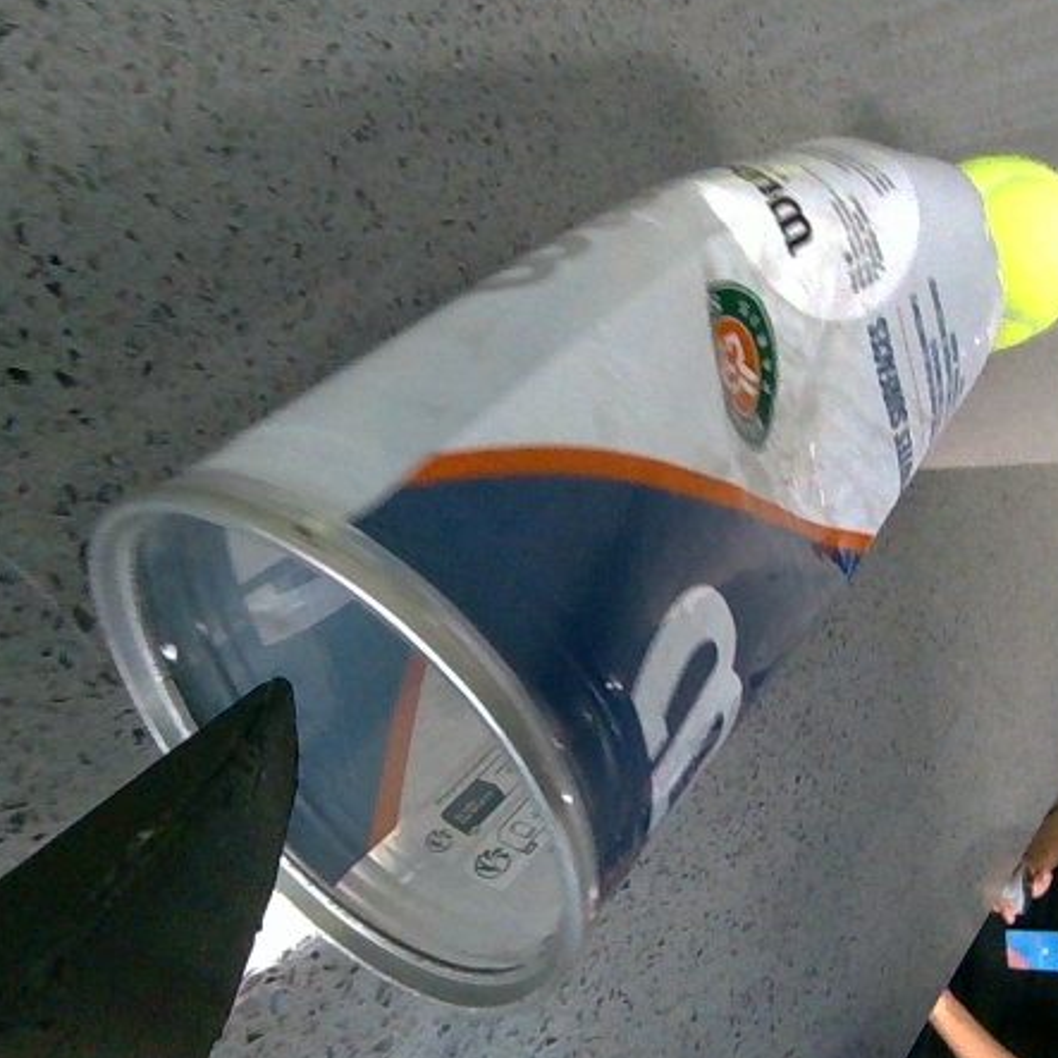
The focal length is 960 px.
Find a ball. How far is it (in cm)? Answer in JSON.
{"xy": [1035, 216], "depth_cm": 30.9}
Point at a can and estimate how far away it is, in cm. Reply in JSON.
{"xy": [526, 550], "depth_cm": 10.6}
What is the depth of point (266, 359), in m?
0.151
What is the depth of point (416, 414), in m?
0.108
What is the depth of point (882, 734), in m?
0.347
